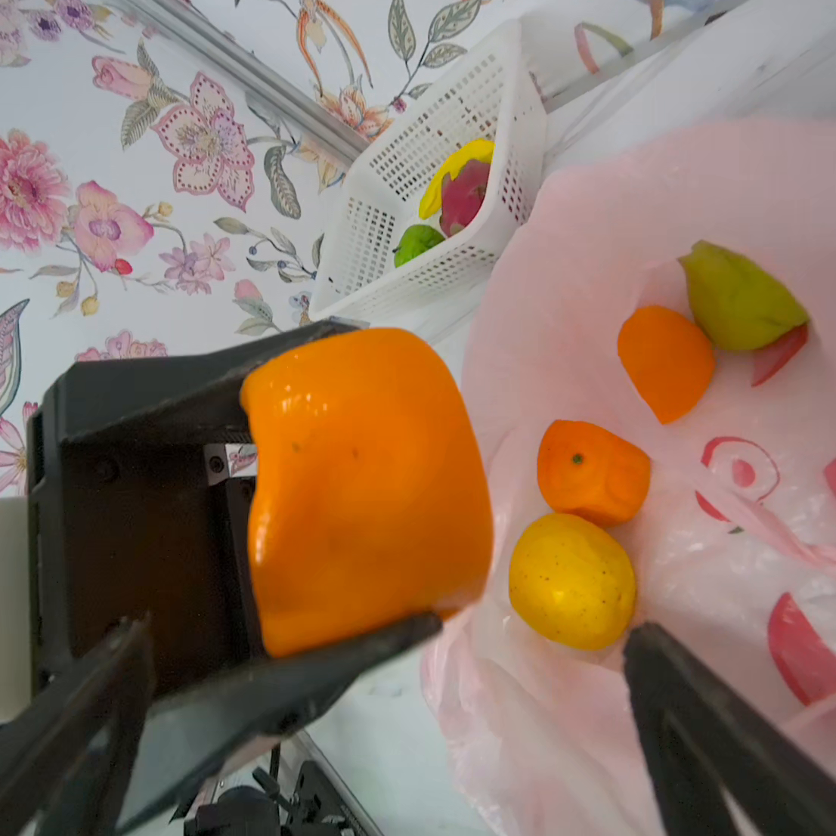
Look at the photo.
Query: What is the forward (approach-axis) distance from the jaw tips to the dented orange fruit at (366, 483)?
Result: 12 mm.
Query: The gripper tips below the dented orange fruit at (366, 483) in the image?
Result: Yes.
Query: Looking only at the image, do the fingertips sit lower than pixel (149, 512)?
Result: Yes.
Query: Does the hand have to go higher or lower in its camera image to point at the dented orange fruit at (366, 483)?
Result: Up.
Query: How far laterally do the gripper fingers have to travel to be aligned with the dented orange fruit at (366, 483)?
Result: 4 mm left.
